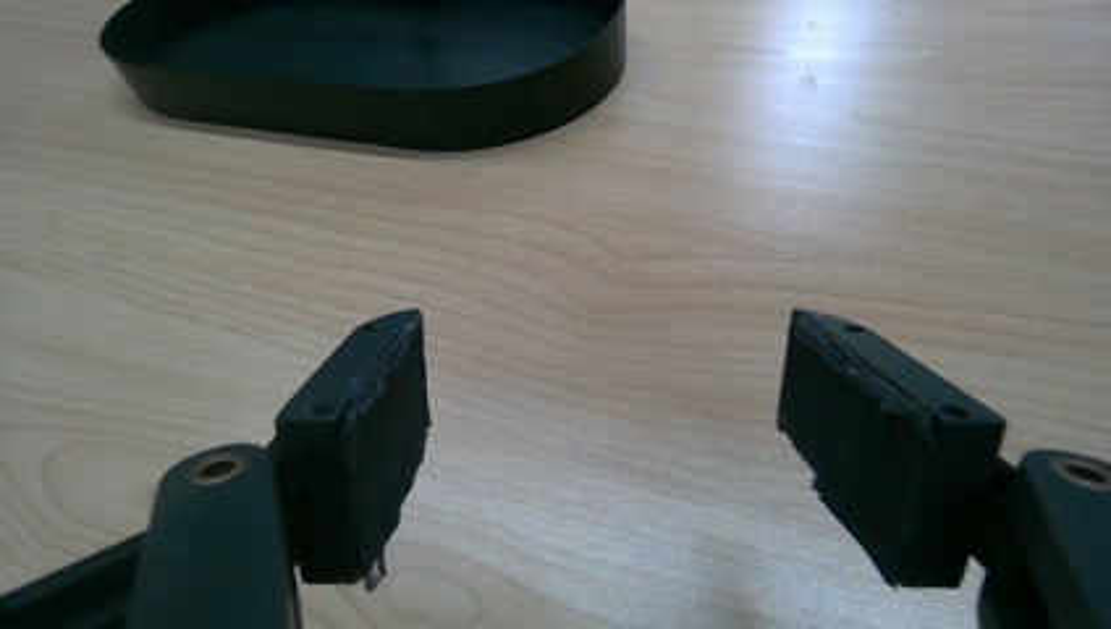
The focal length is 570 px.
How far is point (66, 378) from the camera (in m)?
0.191
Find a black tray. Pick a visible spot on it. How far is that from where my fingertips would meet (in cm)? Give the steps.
Where the fingertips would meet: at (599, 347), depth ≈ 11.2 cm
Black tray: at (210, 53), depth ≈ 34.4 cm
Ahead = object depth - fingertip depth = 34.4 - 11.2 = 23.2 cm
Right of the fingertips ≈ -21.8 cm
Down from the fingertips ≈ -16.5 cm
Distance = √(ahead² + right² + down²) = √(23.2² + (-21.8)² + (-16.5)²) = 35.9 cm
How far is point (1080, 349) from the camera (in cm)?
15.8
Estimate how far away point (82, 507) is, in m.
0.159
